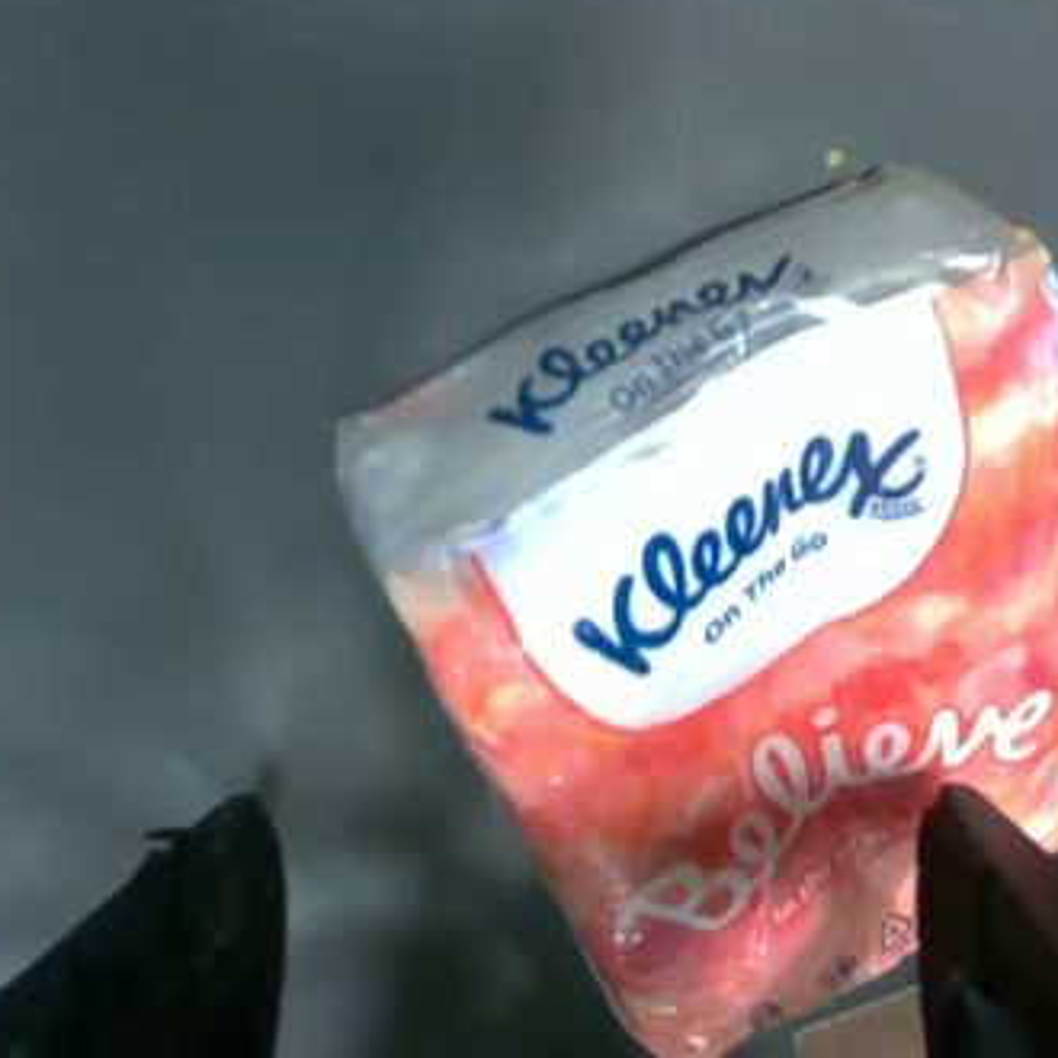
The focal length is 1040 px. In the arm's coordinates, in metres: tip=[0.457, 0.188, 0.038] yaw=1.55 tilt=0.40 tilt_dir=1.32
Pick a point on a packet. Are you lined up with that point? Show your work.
Packet: at (706, 508)
Where the gripper would land: (618, 850)
Gap right in the picture ≈ 0.005 m
Gap up in the picture ≈ 0.038 m
Picture right, in the arm's axes = (cos(yaw), sin(yaw)) = (cos(1.55), sin(1.55)) = (0.021, 1.000)
Picture up, in the arm's axes = (-sin(yaw), cos(yaw)) = (-1.000, 0.021)
Move = gap right · picture right + gap up · picture up = 0.005 · (0.021, 1.000) + 0.038 · (-1.000, 0.021) = (-0.038, 0.006) m
New position = tip + move = (0.457, 0.188) + (-0.038, 0.006) = (0.419, 0.194) m
Distance to move = √((-0.038)² + 0.006²) = 0.038 m
Lined up (within 0.02 m)? 0.038 ≥ 0.02, so no
